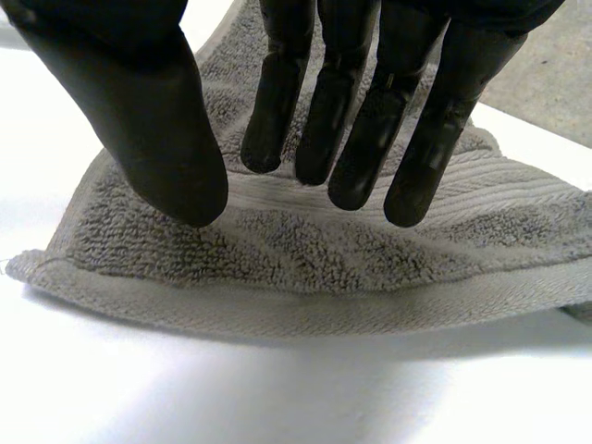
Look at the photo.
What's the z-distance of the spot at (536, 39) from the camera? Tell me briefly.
That's 64.7 cm.
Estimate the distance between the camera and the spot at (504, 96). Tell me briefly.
Its depth is about 70.0 cm.
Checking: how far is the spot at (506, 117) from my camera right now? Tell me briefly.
About 67.1 cm from the camera.
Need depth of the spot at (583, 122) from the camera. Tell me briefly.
The spot at (583, 122) sits about 60.4 cm away.
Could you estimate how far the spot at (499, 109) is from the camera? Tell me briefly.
The depth is 70.6 cm.
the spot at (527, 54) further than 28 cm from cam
yes
